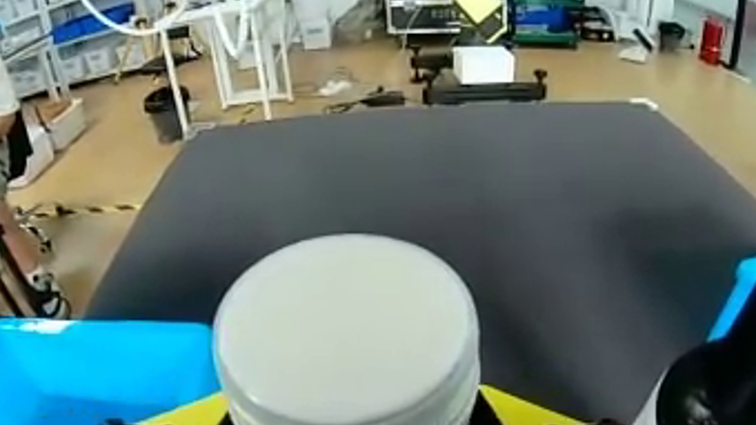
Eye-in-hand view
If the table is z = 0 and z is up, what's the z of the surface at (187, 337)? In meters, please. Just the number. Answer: 0.071
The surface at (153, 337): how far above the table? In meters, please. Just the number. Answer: 0.069
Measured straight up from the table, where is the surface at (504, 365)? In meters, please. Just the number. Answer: 0.000
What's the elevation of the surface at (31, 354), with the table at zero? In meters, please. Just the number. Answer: 0.048
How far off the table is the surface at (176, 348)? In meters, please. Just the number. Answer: 0.063
